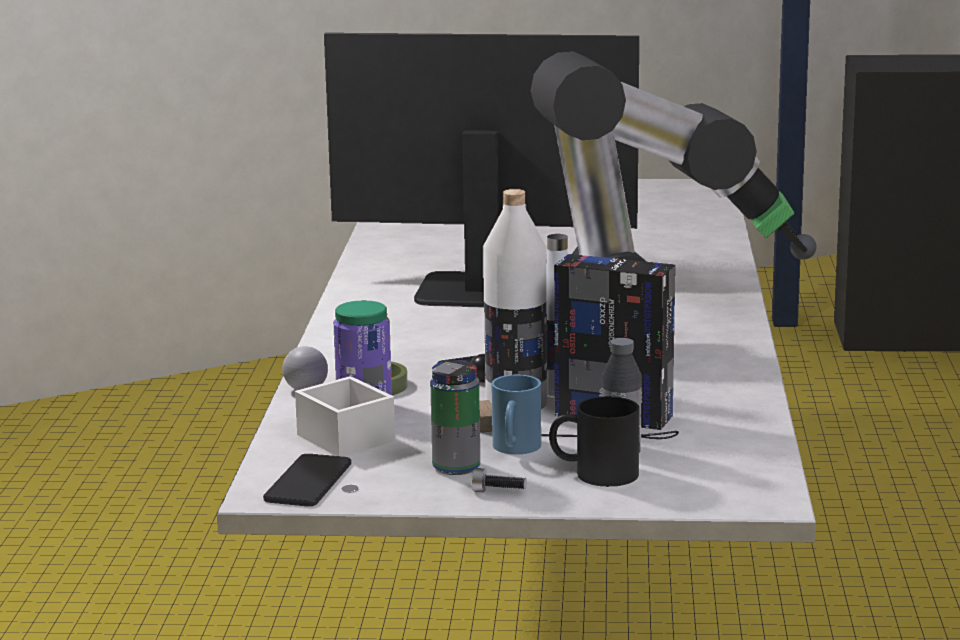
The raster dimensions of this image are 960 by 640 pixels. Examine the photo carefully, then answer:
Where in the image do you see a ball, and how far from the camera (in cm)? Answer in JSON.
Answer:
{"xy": [807, 244], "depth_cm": 292.5}

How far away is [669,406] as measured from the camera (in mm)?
2652

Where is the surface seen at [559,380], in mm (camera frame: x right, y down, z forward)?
(111, 84, 2662)

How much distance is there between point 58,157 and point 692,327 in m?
2.47

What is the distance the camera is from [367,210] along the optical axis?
3.21m

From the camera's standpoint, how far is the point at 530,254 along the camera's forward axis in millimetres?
2625

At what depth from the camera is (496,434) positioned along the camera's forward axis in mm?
2559

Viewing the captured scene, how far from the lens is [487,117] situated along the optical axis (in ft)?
10.28

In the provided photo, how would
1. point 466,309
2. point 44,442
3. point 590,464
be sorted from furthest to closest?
point 44,442 > point 466,309 > point 590,464

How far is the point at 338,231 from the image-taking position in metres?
5.44

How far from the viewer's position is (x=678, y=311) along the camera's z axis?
311.8 cm

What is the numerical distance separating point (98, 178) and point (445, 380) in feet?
9.28

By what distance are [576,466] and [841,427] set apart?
2489mm

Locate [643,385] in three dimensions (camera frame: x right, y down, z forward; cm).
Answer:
(22.4, 9.0, 261.5)

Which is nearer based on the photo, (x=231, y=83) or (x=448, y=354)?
(x=448, y=354)

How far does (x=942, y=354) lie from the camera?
17.642 feet

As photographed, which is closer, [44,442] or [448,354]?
[448,354]

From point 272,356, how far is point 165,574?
4.606 feet

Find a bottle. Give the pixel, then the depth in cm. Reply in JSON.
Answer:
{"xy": [515, 297], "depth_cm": 263.9}
